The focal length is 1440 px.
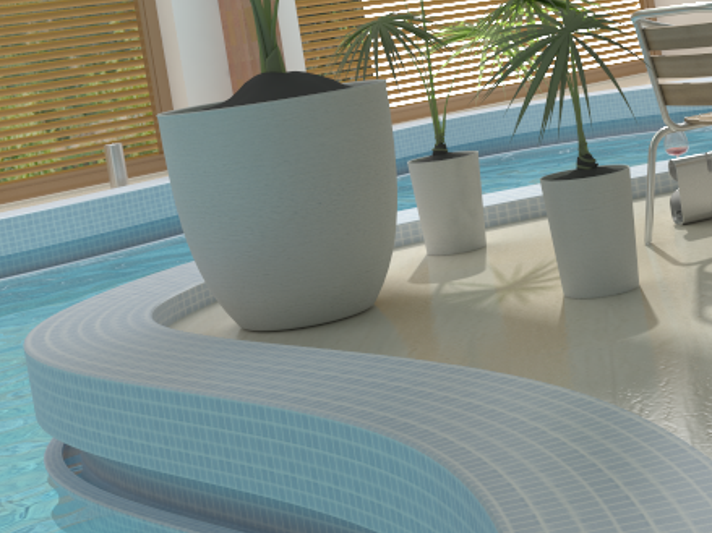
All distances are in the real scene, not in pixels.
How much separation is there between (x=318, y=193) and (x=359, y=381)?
985 millimetres

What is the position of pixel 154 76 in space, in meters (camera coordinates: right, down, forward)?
(-1.45, -1.38, 10.53)

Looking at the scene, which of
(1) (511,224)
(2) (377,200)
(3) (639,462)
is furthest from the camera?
(1) (511,224)

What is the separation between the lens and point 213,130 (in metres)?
3.88

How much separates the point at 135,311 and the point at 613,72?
9.68 meters

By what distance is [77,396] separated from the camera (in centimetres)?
364

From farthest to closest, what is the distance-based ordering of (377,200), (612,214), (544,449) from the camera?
1. (377,200)
2. (612,214)
3. (544,449)

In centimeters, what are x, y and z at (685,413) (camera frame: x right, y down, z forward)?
(61, 28, 267)

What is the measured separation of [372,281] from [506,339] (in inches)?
26.4

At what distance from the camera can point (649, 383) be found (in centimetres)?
292

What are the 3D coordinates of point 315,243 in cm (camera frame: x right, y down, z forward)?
(-11, -6, 393)

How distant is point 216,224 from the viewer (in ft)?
13.0

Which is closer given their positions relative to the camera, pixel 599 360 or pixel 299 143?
pixel 599 360

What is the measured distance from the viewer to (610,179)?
375 centimetres

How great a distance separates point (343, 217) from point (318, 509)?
1208 millimetres

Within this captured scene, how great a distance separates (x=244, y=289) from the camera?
4015mm

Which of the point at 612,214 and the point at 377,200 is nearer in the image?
the point at 612,214

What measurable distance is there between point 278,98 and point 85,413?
3.22ft

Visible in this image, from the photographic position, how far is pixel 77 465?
4069 mm

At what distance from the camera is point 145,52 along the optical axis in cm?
1050

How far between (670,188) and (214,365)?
2.67 m

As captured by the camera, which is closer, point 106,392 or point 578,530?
point 578,530

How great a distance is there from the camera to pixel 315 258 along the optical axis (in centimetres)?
395
